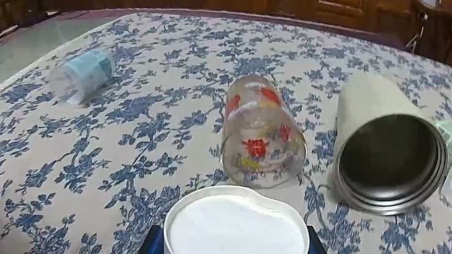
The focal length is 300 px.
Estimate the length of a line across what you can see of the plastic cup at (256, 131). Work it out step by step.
Physical size ≈ 5.9 cm
Opposite edges: (223, 131), (300, 131)
Size in pixels = 300 - 223 = 77 px
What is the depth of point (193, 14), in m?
1.156
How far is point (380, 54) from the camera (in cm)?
53.9
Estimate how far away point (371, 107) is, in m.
0.194
